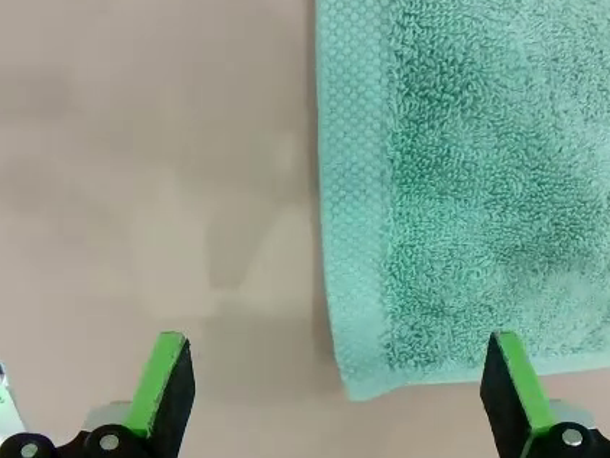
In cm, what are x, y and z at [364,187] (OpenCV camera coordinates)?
(1.7, -1.2, 14.7)

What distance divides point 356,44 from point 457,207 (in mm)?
55

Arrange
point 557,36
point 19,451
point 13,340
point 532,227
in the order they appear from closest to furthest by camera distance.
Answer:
point 19,451 < point 557,36 < point 532,227 < point 13,340

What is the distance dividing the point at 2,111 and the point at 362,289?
0.127 meters

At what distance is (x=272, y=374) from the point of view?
0.178 meters

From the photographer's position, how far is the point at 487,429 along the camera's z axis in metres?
0.186

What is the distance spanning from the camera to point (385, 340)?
167mm

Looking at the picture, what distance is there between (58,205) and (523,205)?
14.4 cm

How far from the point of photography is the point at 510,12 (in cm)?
12.5

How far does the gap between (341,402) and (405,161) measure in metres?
0.092

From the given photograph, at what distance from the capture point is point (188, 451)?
19.8cm

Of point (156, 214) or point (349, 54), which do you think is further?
point (156, 214)

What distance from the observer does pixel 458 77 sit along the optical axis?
0.132 metres

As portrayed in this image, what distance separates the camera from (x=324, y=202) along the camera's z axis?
150mm

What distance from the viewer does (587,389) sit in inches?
6.95

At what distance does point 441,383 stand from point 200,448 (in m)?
0.099

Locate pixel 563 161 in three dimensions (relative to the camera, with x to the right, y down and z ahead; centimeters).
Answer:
(7.6, -2.0, 14.0)

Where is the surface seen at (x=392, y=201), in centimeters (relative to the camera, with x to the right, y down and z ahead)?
(2.5, -0.8, 14.8)

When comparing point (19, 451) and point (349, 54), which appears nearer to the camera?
point (19, 451)

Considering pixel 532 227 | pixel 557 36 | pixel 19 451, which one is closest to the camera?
pixel 19 451

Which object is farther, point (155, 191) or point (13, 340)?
point (13, 340)

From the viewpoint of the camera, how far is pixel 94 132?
14.5 cm

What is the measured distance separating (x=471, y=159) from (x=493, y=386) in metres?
0.062
